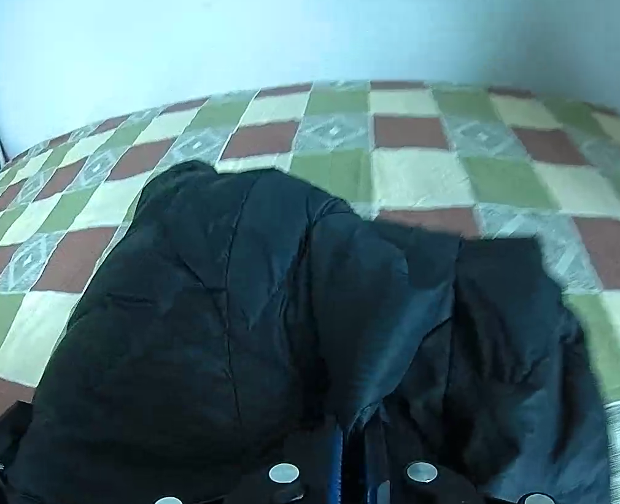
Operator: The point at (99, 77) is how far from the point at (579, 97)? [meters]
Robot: 0.965 meters
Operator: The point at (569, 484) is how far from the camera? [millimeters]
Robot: 102 millimeters
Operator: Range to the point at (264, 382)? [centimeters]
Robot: 13.2 centimeters
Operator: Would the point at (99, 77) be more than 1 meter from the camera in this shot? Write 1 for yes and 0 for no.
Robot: 0
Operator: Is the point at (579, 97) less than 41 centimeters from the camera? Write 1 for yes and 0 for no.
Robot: 0
